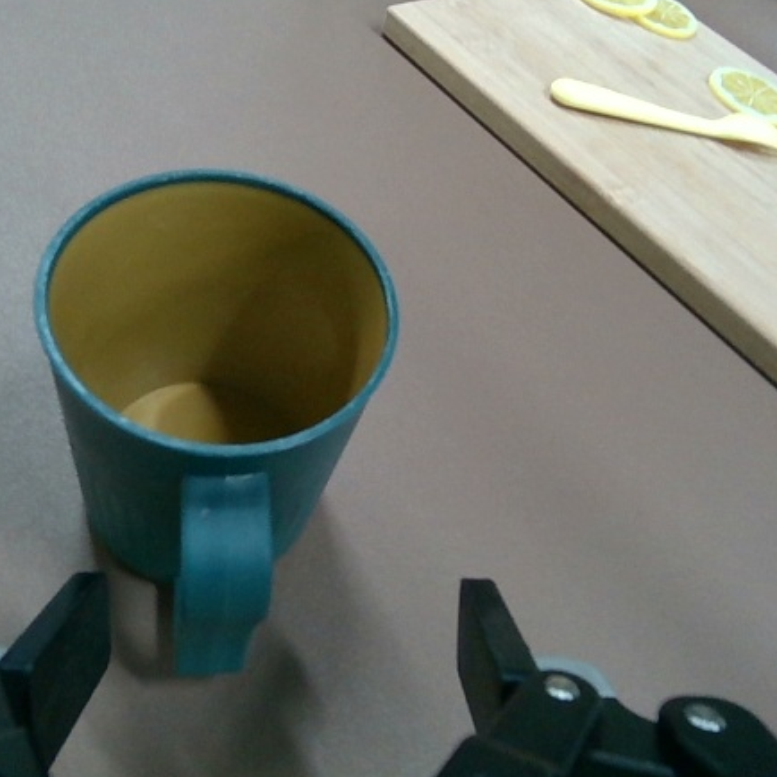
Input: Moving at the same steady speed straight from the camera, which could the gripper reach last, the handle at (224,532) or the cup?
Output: the cup
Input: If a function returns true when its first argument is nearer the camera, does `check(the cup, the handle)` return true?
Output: no
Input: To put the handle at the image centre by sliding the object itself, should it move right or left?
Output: right
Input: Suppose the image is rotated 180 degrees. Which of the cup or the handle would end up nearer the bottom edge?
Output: the cup
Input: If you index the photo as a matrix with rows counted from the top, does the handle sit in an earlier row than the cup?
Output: no
